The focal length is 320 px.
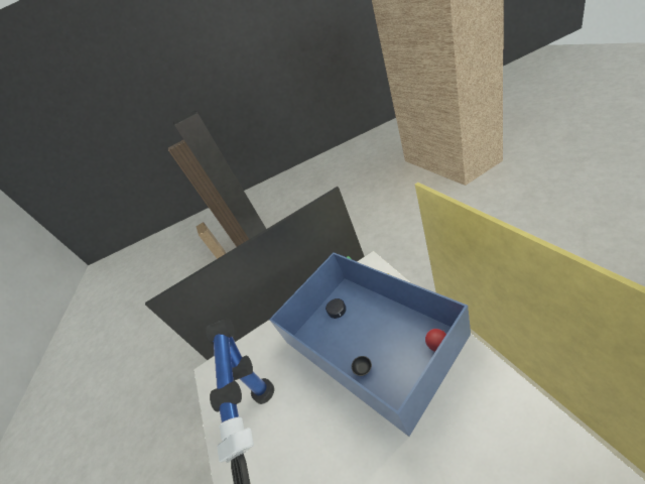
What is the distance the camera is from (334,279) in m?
1.469

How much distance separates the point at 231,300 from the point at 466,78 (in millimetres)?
2208

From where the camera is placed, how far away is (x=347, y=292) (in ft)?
4.759

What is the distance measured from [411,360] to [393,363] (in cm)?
6.4

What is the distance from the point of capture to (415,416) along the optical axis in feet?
3.122

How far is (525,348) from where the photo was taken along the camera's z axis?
58.07 inches

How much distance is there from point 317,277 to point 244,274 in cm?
38.7

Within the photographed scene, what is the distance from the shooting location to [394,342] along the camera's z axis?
1195mm

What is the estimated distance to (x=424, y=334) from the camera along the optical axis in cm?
117.7

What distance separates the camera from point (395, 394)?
1057 millimetres

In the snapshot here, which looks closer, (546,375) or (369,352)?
(369,352)

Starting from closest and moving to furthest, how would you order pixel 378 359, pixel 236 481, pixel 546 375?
1. pixel 236 481
2. pixel 378 359
3. pixel 546 375

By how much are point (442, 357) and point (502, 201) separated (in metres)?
2.004

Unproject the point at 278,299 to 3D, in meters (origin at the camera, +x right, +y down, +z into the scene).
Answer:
(-0.233, 0.308, 1.710)

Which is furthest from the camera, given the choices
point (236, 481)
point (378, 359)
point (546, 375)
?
point (546, 375)

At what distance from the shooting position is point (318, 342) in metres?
1.309

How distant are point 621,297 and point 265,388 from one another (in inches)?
45.45

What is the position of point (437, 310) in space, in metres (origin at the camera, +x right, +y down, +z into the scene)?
(0.411, 0.242, 1.146)

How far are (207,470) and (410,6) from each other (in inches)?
127.69

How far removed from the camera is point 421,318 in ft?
4.033

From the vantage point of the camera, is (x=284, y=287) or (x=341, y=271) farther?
(x=284, y=287)

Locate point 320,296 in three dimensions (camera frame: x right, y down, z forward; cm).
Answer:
(-0.7, 24.5, 143.6)
